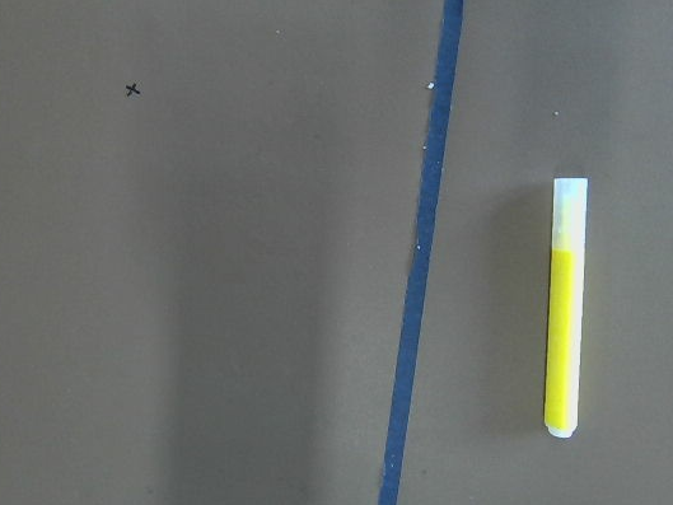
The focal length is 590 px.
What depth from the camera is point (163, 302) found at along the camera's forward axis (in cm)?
32.7

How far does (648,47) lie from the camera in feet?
0.931

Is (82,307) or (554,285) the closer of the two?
(554,285)

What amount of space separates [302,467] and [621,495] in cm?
17.0

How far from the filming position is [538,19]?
288 mm

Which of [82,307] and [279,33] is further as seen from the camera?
[82,307]

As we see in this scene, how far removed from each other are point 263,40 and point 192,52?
0.039m

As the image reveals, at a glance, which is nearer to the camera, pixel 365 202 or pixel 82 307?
pixel 365 202

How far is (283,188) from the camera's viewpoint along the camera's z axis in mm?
312

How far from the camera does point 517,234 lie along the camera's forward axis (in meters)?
0.302

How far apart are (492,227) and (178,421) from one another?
0.205 metres

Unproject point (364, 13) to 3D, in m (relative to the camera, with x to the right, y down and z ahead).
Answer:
(0.014, -0.121, 0.296)

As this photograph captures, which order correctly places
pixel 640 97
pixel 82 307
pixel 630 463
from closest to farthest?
pixel 640 97
pixel 630 463
pixel 82 307

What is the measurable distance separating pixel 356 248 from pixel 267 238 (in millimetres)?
48

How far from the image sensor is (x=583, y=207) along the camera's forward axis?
0.958 feet

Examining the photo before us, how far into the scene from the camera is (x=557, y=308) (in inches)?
11.79

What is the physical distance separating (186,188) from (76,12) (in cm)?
11.2

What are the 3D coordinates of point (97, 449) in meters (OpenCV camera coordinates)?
(-0.139, 0.115, 0.343)

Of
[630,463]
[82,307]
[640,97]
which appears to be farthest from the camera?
[82,307]

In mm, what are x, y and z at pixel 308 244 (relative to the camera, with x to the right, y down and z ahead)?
(-15, -4, 314)

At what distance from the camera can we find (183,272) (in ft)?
1.063

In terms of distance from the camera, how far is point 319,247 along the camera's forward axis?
31.4 centimetres

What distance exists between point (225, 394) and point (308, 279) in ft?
0.268
